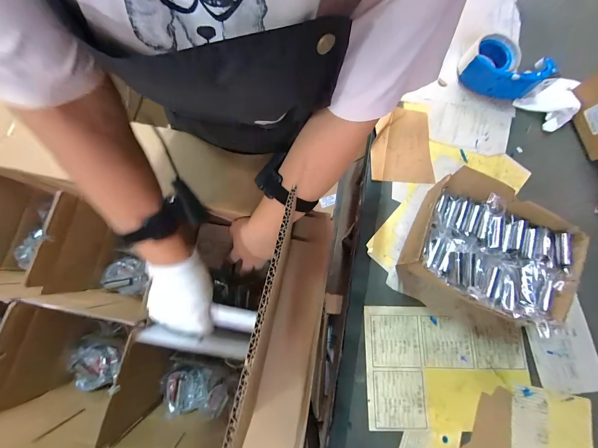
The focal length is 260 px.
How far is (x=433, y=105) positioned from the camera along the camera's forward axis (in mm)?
507

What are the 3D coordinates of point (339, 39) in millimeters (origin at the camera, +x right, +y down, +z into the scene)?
(30, -135, 189)

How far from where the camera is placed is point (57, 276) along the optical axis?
42.5 cm

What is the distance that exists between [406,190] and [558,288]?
0.250 m

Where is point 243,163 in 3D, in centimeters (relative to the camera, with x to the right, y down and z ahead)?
(-11.2, -12.2, 51.8)

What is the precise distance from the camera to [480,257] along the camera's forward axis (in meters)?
0.394

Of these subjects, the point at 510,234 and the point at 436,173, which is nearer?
the point at 510,234

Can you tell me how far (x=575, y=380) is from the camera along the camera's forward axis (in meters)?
0.399

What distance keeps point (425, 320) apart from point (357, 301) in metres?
0.116

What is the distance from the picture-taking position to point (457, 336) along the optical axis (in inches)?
16.45

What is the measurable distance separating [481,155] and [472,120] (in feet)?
0.247

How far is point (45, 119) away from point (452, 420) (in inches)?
24.08

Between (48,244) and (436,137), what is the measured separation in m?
0.695

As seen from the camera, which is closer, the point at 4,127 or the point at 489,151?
the point at 489,151

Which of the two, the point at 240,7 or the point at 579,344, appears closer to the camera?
the point at 240,7

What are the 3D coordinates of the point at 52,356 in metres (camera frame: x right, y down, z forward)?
(-0.429, 0.232, 0.449)

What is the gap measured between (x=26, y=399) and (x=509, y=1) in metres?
1.208

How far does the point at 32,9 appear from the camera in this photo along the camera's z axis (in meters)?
0.171

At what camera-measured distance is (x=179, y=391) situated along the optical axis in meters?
0.472

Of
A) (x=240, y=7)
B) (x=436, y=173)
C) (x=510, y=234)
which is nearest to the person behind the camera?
(x=240, y=7)

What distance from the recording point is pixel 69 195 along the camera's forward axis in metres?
0.417

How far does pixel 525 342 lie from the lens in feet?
1.373

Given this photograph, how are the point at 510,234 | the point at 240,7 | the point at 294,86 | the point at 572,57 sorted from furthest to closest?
the point at 572,57, the point at 510,234, the point at 294,86, the point at 240,7
